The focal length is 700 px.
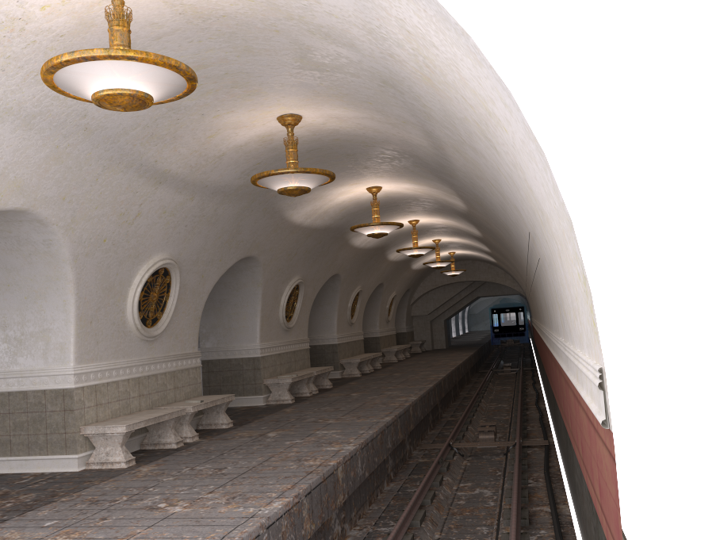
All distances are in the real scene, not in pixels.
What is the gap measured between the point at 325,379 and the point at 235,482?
394 inches

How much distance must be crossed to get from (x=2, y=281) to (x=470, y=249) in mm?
18986

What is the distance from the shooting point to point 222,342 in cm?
1441

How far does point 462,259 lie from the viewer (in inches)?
1228

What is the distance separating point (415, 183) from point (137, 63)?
8321 mm

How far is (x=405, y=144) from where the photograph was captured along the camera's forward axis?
9119 millimetres

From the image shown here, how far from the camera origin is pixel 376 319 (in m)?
25.9

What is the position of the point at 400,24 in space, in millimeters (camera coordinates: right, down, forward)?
(245, -1471, 4233)

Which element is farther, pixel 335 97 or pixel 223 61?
pixel 335 97

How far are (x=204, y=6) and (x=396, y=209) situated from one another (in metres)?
10.7

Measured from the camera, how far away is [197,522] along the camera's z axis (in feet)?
18.5

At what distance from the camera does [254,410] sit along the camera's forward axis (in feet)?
43.7

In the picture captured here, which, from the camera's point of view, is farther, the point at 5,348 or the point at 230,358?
the point at 230,358

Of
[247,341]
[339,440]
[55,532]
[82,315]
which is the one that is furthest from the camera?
[247,341]

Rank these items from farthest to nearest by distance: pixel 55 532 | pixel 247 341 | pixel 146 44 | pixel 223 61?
pixel 247 341 > pixel 223 61 > pixel 146 44 > pixel 55 532

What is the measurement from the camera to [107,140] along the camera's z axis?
7.28 meters

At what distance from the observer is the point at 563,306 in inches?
204

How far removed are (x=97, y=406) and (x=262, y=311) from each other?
18.8ft

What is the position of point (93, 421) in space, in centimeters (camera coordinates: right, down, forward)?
(-327, 186, 866)

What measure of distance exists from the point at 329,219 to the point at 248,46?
8391 millimetres

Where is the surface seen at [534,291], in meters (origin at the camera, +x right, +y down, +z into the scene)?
(3.29, 0.40, 13.18)

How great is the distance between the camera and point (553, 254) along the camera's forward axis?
4823 mm

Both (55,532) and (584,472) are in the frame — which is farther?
(55,532)
